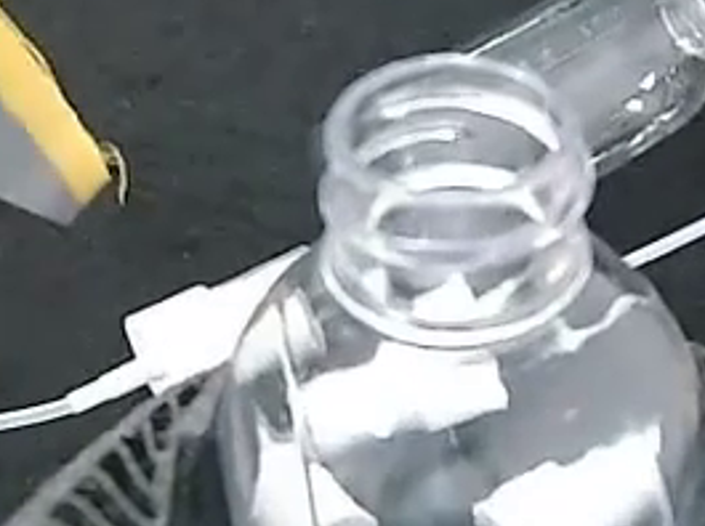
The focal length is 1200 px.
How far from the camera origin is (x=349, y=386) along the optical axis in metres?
0.108

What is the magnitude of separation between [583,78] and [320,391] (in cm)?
16.8

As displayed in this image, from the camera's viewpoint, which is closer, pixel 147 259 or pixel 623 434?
pixel 623 434

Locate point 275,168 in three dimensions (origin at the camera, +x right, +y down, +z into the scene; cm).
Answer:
(-1.8, -2.3, 28.9)

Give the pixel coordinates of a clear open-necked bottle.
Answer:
(445, 351)

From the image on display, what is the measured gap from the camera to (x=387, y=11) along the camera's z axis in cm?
31.7

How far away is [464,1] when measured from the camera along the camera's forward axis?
1.041 feet

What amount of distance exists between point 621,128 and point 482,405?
17.8cm

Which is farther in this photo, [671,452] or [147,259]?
[147,259]

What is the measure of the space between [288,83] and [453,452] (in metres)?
0.208

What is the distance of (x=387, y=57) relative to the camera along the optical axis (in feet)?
1.009

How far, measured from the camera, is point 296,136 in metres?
0.294

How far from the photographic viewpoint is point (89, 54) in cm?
31.2

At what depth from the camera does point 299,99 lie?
11.84 inches

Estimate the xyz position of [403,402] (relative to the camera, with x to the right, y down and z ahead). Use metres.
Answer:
(0.004, 0.012, 0.107)

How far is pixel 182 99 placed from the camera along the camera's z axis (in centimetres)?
30.2
